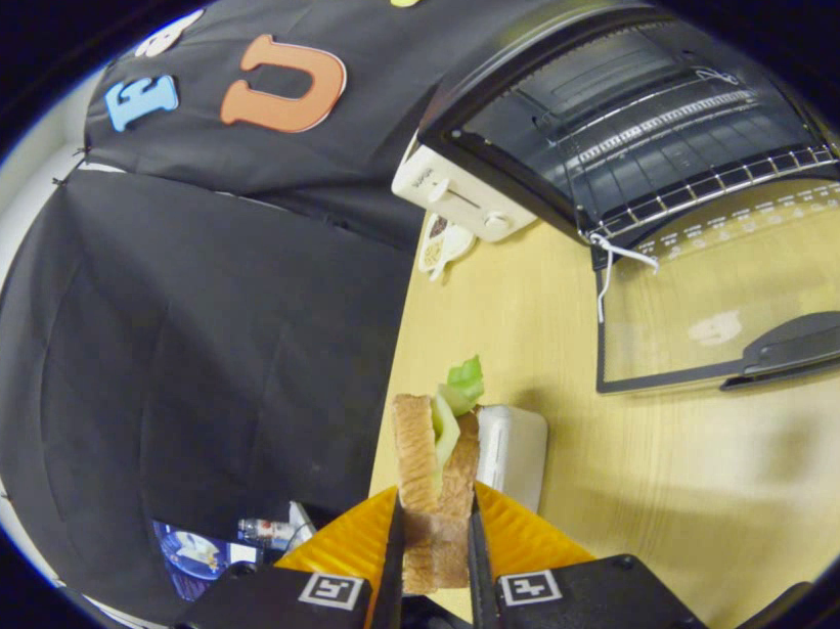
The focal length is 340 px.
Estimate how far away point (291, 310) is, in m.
0.78
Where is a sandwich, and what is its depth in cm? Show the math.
Pixel: (438, 485)
Opposite edges: (399, 475), (476, 475)
Size in pixels = 476 - 399 = 77 px
Physical size ≈ 3.0 cm
Depth = focal length · physical size / size in pixels = 340 · 3.0 / 77 = 13.2 cm
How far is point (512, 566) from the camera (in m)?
0.08
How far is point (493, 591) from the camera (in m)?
0.07
